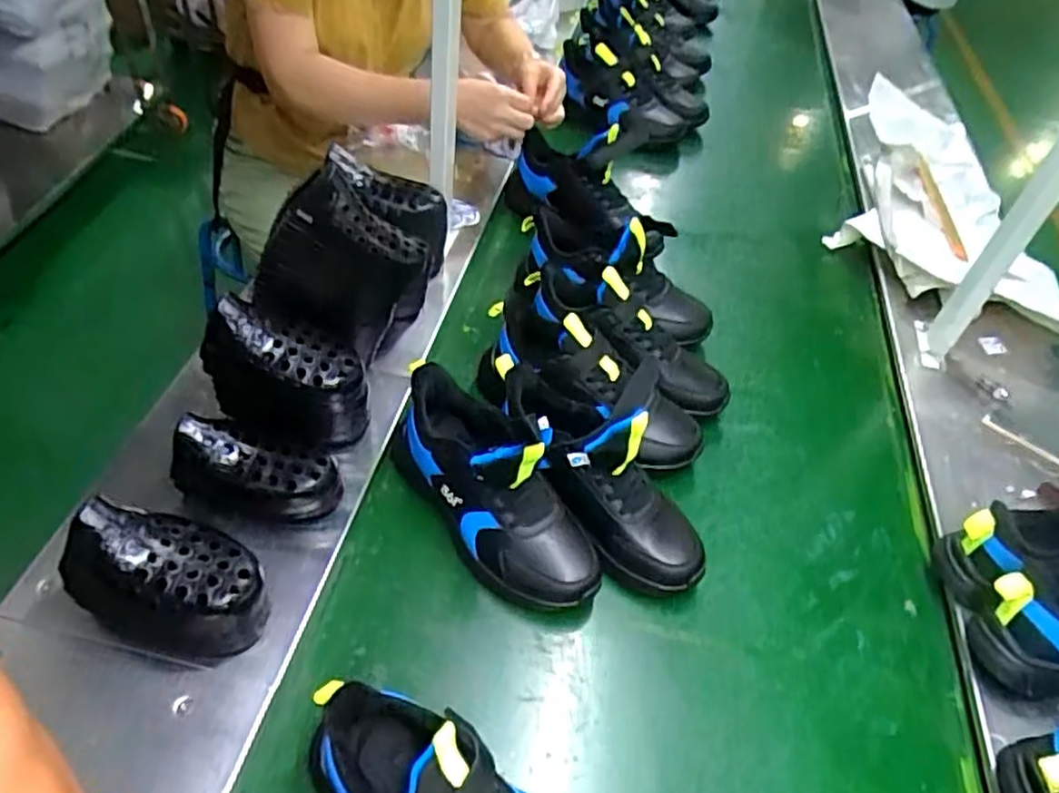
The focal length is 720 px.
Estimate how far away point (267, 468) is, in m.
0.622
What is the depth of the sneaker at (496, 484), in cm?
66.1
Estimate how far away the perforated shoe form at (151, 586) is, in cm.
55.4
